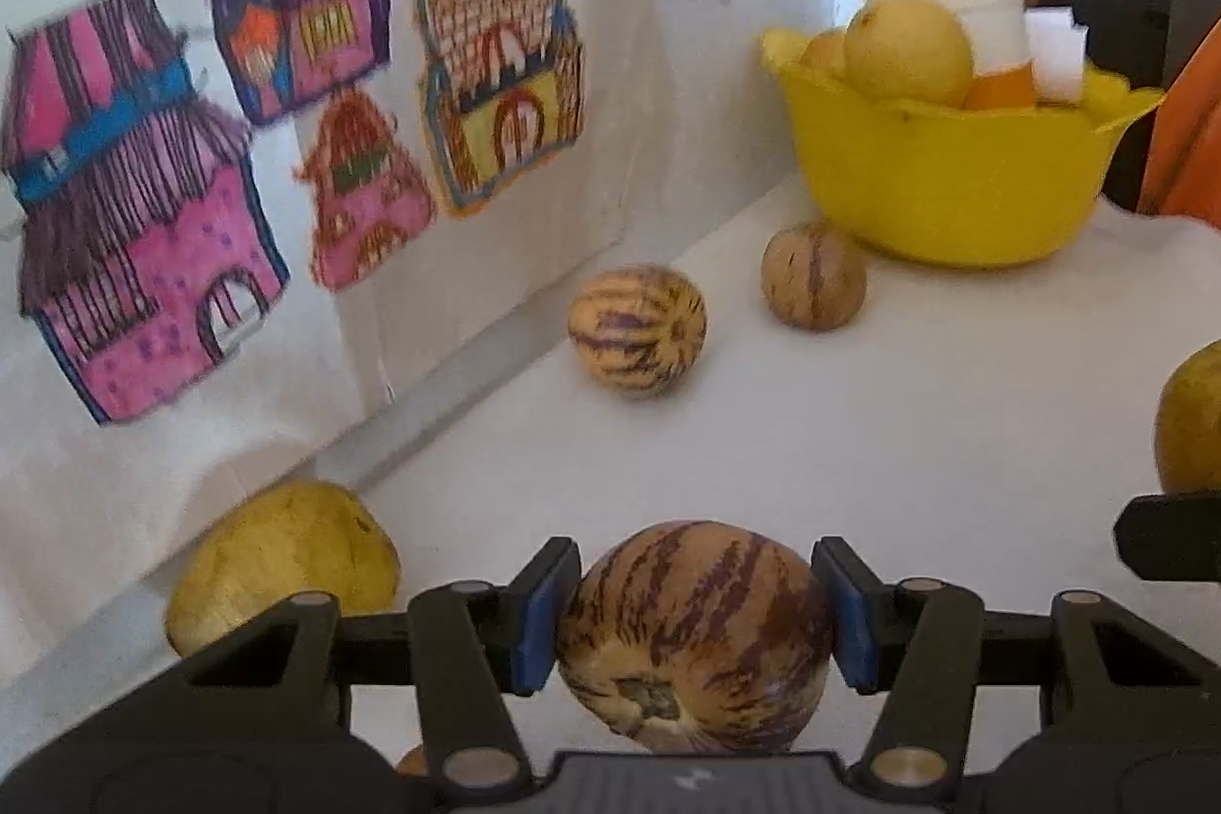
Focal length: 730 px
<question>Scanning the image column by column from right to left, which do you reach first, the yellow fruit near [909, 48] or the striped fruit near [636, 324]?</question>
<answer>The yellow fruit</answer>
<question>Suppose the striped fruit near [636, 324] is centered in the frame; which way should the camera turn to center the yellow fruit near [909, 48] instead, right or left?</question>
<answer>Right</answer>
